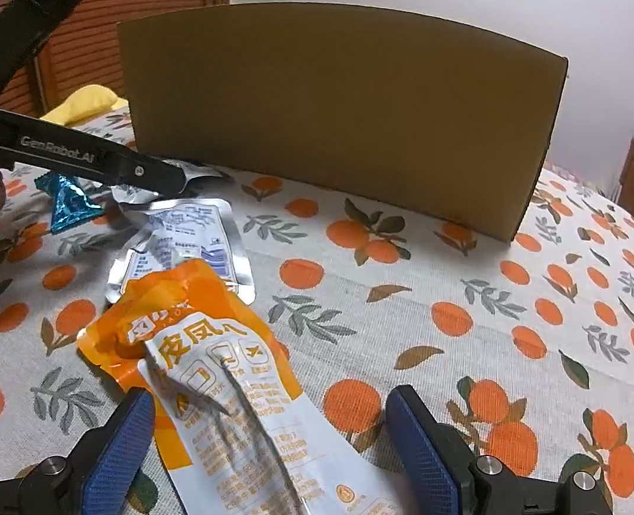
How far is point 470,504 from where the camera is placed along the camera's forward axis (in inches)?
2.44

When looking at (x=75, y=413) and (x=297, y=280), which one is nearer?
(x=75, y=413)

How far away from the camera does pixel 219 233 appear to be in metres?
0.184

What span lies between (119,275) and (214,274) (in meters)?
0.047

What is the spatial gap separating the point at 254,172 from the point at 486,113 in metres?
0.164

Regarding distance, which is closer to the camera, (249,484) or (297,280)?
(249,484)

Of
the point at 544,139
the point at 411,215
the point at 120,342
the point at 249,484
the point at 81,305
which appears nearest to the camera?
the point at 249,484

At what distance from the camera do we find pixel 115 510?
2.48 inches

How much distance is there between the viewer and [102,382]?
0.377ft

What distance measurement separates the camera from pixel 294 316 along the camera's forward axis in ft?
0.496

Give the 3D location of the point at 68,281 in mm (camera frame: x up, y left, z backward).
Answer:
(-10, 128, -156)

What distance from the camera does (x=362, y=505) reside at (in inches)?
3.34

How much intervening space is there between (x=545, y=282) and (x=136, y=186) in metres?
0.241

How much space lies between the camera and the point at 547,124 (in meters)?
0.161

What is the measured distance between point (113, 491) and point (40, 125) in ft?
0.444

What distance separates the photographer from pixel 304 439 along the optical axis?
0.312ft

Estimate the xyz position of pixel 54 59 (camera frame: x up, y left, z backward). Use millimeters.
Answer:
(505, 598, -604)

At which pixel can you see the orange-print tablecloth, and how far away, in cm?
(486, 283), 18.1 cm

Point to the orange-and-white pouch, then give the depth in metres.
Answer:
(244, 436), 0.092 metres
